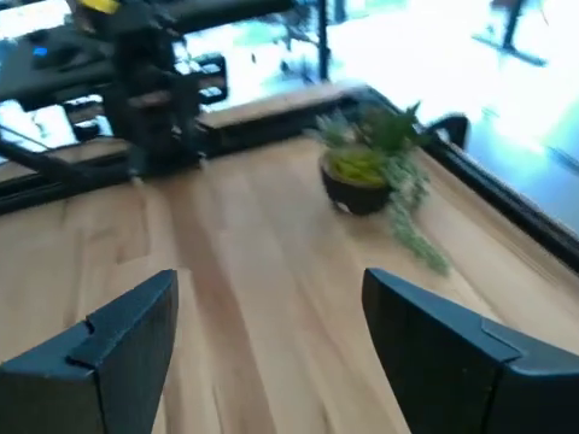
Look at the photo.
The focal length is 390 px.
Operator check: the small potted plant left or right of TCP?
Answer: Right
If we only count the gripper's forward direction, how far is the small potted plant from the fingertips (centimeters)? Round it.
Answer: 33cm
